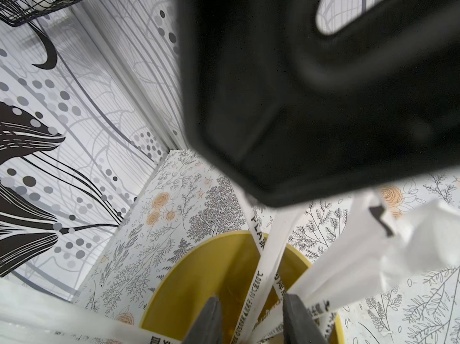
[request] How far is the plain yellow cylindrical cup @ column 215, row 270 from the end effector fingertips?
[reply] roughly 6.9 centimetres
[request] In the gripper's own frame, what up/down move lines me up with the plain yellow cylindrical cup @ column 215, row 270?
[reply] down by 3.8 centimetres
